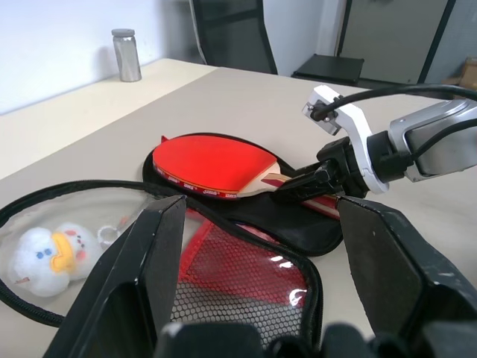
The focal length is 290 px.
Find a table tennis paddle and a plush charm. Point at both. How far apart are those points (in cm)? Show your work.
Table tennis paddle: pixel (209, 173), depth ≈ 35.0 cm
Plush charm: pixel (48, 259), depth ≈ 23.3 cm
Difference in the image plane ≈ 13.9 cm
Depth difference = 35.0 - 23.3 = 11.7 cm
Straight-line distance = √(difference in the image plane² + depth difference²) = √(13.9² + 11.7²) = 18.2 cm
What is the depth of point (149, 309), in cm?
6.3
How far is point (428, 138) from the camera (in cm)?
23.3
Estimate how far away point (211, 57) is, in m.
0.94
